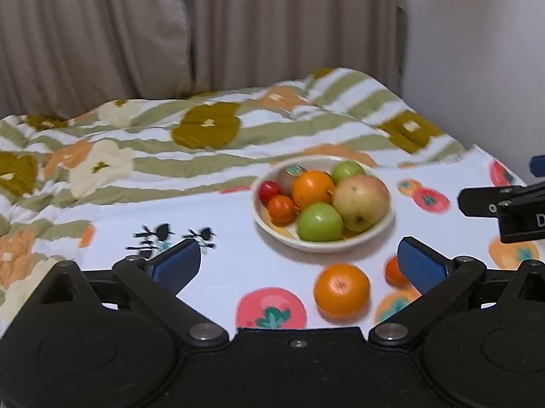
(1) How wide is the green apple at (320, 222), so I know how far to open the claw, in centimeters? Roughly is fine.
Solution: Approx. 5 centimeters
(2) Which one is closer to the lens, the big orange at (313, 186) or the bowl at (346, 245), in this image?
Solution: The bowl
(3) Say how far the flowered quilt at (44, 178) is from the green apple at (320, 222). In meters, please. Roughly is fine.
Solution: Approx. 1.00 meters
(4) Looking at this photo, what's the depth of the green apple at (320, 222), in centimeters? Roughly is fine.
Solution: Approx. 36 centimeters
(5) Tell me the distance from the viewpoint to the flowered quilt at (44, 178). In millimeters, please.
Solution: Approx. 815 millimeters
